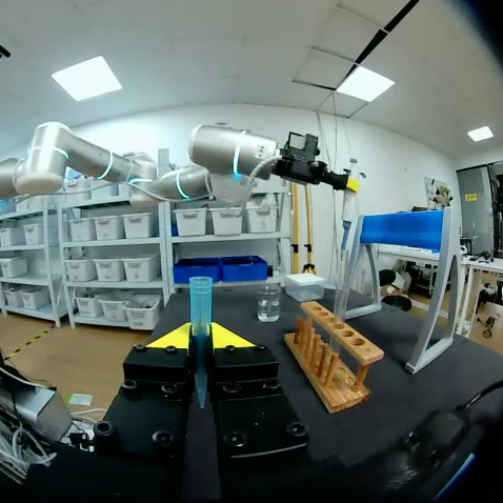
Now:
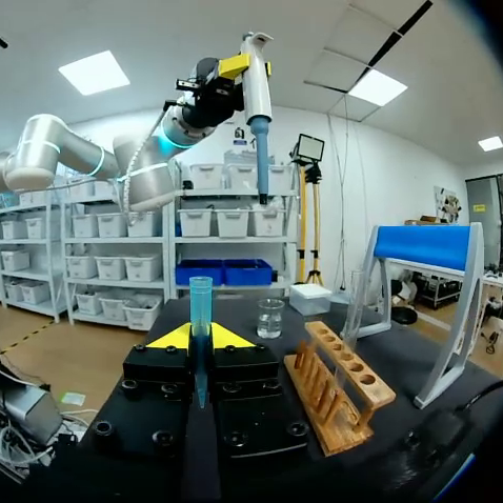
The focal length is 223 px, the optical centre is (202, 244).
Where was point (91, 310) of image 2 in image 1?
[91, 313]
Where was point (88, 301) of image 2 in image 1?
[89, 304]
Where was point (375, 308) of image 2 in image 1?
[370, 299]
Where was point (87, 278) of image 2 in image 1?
[87, 281]
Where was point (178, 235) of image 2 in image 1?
[174, 234]
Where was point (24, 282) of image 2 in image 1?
[23, 288]
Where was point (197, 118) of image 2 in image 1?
moved
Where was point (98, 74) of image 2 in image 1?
[91, 79]
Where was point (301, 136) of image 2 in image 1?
[291, 134]
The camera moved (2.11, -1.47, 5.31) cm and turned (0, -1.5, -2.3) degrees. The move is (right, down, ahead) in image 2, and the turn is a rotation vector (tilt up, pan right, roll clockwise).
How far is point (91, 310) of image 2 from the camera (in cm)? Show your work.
In image 1: (91, 313)
Lens distortion: too large to triangulate
Estimated depth ~ 208.9 cm
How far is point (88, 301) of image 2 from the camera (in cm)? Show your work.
In image 1: (89, 304)
Lens distortion: too large to triangulate
Estimated depth ~ 207.1 cm
